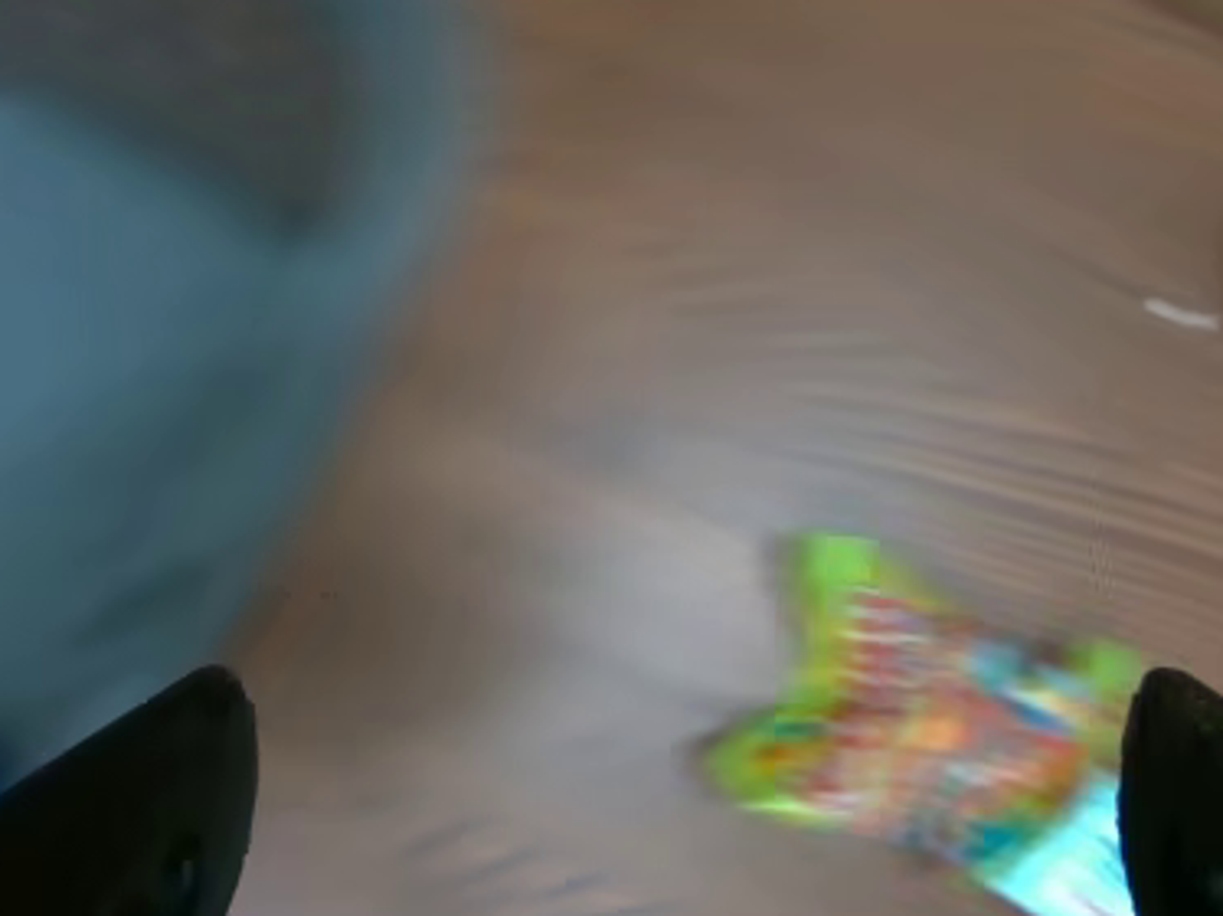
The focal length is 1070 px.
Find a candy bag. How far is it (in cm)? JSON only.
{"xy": [936, 737], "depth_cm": 47.0}
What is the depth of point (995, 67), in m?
0.584
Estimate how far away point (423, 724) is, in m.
0.470
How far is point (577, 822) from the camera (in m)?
0.474
